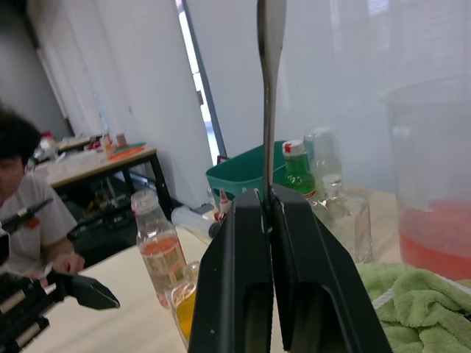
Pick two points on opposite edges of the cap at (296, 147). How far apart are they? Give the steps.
True span ≈ 3.8 cm
Edges: (283, 149), (304, 146)
Apparent span = √((304 − 283)² + (149 − 146)²) = 21 px
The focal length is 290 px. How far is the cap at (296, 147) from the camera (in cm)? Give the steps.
Depth = focal length × true span ÷ apparent span = 290 × 3.8 ÷ 21 = 52.5 cm
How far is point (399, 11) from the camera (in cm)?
63.3
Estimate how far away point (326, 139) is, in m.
0.56
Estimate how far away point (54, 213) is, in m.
1.03
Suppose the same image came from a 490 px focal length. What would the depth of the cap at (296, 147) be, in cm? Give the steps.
Depth = focal length × true span ÷ apparent span = 490 × 3.8 ÷ 21 = 88.7 cm
